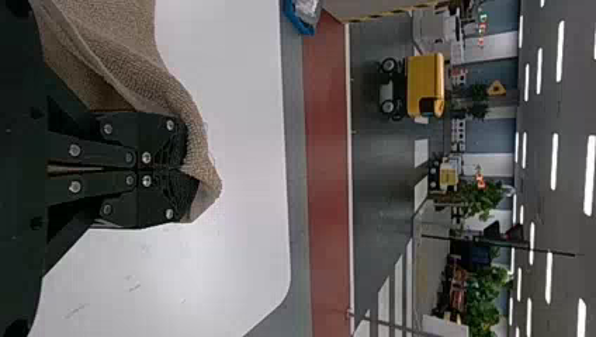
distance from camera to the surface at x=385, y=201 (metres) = 4.34
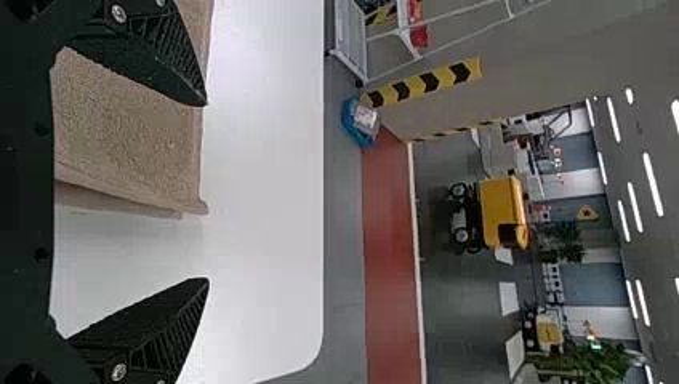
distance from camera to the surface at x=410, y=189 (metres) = 3.05
